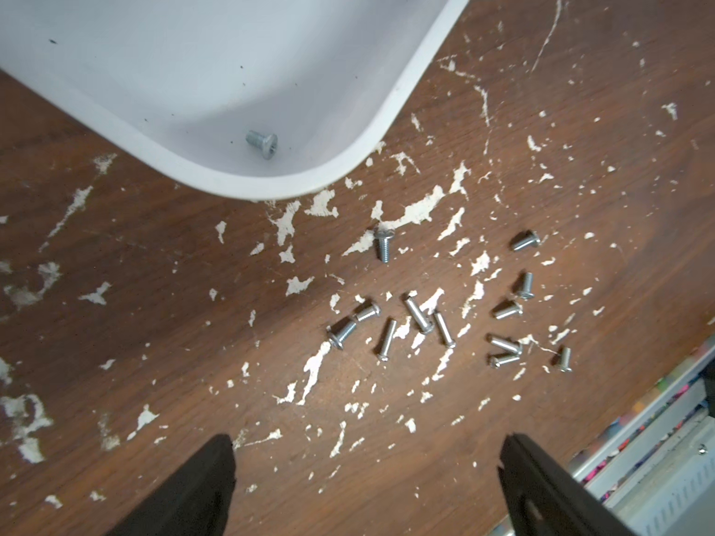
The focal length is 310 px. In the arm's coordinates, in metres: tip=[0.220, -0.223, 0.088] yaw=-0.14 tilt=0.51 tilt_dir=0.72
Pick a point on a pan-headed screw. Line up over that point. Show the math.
Pan-headed screw: pixel (427, 327)
Where the gripper would land: (316, 362)
Gap right in the picture ≈ 0.063 m
Gap up in the picture ≈ 0.015 m
Picture right, in the arm's axes = (cos(yaw), sin(yaw)) = (cos(-0.14), sin(-0.14)) = (0.990, -0.140)
Picture up, in the arm's axes = (-sin(yaw), cos(yaw)) = (0.140, 0.990)
Move = gap right * picture right + gap up * picture up = 0.063 * (0.990, -0.140) + 0.015 * (0.140, 0.990) = (0.064, 0.006) m
New position = tip + move = (0.220, -0.223) + (0.064, 0.006) = (0.284, -0.217) m
Length of the move = sqrt(0.064^2 + 0.006^2) = 0.064 m
Lined up already (within 0.02 m)? 0.064 >= 0.02, so no
